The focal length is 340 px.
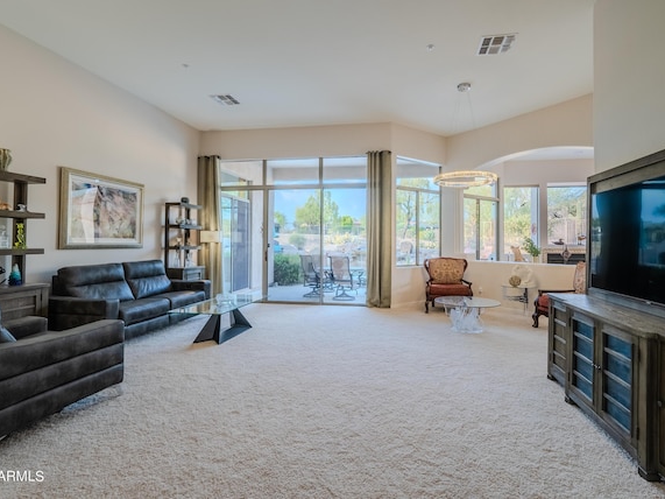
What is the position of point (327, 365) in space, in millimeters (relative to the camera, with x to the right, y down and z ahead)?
(-47, 1196, 3508)

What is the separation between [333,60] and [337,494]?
4.56m

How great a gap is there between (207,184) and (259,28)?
4028mm

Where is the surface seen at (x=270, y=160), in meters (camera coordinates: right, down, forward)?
(-1.30, -1.87, 7.16)

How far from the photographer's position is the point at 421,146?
704cm

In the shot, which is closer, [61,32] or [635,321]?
[635,321]

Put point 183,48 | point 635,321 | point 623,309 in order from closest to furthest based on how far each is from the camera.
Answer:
point 635,321
point 623,309
point 183,48

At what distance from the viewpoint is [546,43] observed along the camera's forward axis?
3944mm

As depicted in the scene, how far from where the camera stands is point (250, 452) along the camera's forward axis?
6.74 ft

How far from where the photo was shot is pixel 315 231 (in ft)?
23.4

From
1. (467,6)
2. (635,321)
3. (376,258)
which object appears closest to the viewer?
(635,321)

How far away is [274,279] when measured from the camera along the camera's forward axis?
738cm

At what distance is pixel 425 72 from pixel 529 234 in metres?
6.45

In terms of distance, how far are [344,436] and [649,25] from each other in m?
3.79

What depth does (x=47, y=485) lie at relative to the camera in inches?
70.2

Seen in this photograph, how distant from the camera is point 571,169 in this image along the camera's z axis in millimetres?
9112

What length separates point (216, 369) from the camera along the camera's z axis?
340cm

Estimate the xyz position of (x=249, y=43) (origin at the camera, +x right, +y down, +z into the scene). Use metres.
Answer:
(-0.98, -2.44, 4.04)

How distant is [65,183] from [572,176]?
11.0 m

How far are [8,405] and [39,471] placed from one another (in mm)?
433

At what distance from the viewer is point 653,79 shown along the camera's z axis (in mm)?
2534
